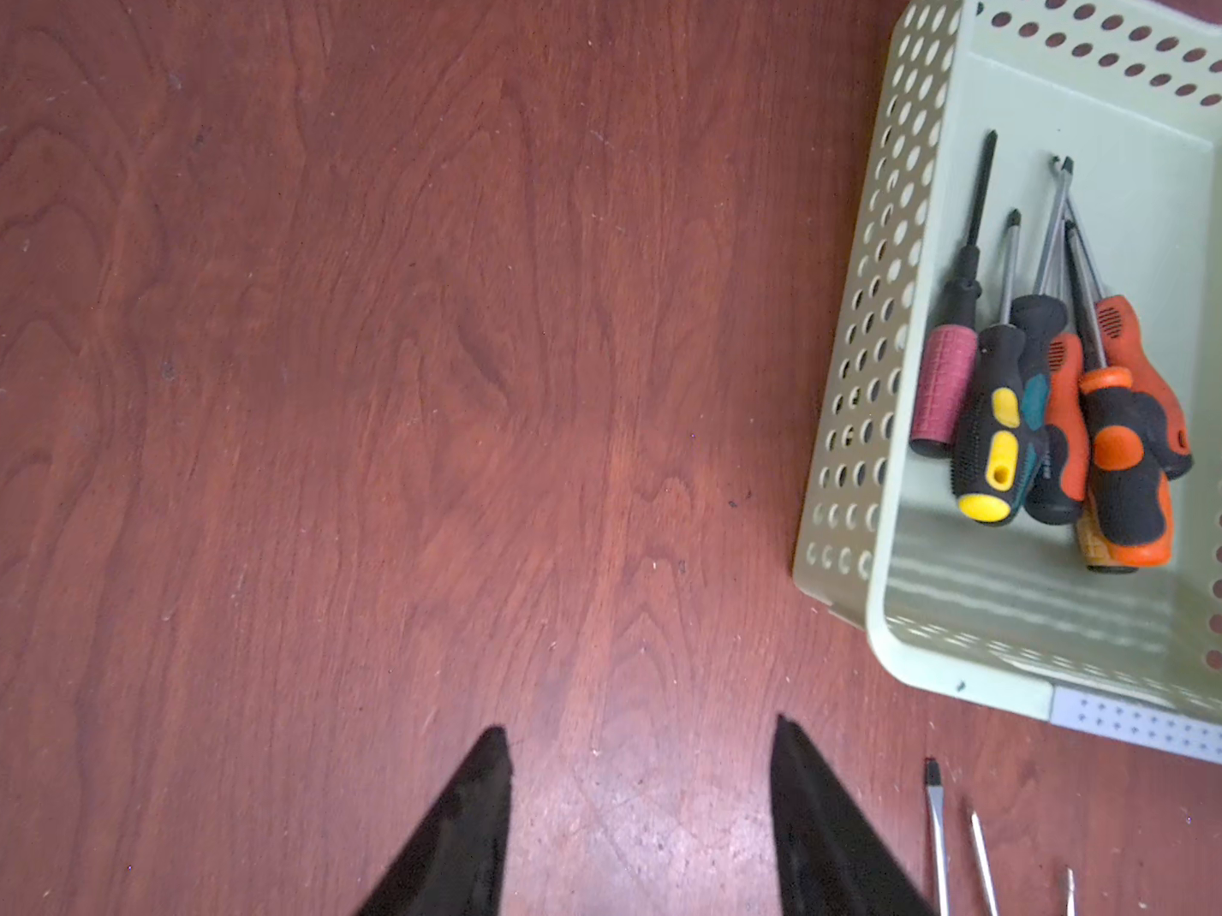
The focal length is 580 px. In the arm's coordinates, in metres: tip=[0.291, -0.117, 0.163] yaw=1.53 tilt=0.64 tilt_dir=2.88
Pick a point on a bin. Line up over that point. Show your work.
Bin: at (967, 671)
Spot straight below the gripper: (590, 594)
Error right in the picture ≈ 0.111 m
Error up in the picture ≈ -0.012 m
Picture right, in the arm's axes = (cos(yaw), sin(yaw)) = (cos(1.53), sin(1.53)) = (0.041, 0.999)
Picture up, in the arm's axes = (-sin(yaw), cos(yaw)) = (-0.999, 0.041)
Move = error right * picture right + error up * picture up = 0.111 * (0.041, 0.999) + (-0.012) * (-0.999, 0.041) = (0.017, 0.110) m
Goal = tip + move = (0.291, -0.117) + (0.017, 0.110) = (0.308, -0.007) m
Distance to move = sqrt(0.017^2 + 0.110^2) = 0.111 m
Lined up before the move (within 0.02 m)? 0.111 >= 0.02, so no
